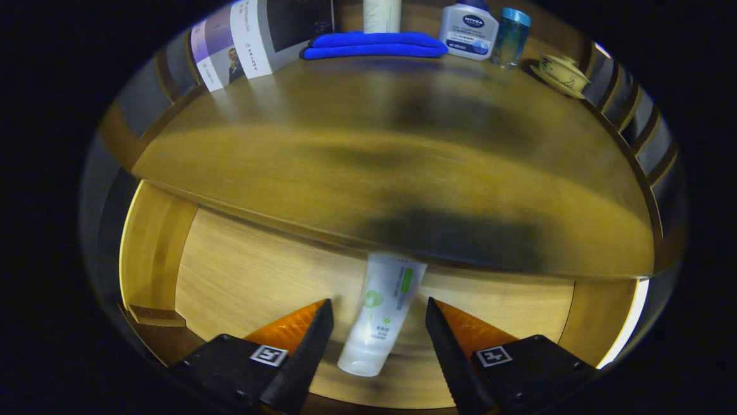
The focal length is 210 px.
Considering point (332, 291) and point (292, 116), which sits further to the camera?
point (332, 291)

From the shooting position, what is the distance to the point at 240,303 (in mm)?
156

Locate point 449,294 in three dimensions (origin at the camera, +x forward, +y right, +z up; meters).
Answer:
(0.149, 0.066, -0.082)

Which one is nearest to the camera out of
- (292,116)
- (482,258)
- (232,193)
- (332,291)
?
(482,258)

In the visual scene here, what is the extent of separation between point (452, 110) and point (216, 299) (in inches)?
11.03

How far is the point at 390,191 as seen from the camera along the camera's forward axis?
0.077m

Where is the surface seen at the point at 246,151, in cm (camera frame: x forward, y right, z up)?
(9.6, -6.7, 3.6)

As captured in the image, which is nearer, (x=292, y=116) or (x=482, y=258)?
(x=482, y=258)

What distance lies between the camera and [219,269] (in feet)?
0.564

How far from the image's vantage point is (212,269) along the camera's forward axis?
6.77 inches

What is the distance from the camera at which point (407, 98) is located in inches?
4.19

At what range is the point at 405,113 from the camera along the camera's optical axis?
0.325 feet

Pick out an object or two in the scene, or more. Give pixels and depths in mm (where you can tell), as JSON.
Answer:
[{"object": "drawer", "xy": [227, 283], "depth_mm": 165}, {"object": "saucer", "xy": [557, 84]}, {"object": "teal-capped jar", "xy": [511, 37]}, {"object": "wooden countertop", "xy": [386, 156], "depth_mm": 85}, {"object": "white pump bottle", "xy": [468, 30]}, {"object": "folded blue cloth", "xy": [374, 45]}]

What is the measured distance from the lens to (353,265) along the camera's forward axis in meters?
0.164

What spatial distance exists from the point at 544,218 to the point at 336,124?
0.365 feet

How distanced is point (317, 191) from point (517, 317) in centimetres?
20.8

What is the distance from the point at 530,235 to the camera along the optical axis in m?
0.065

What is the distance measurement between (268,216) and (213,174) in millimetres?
56
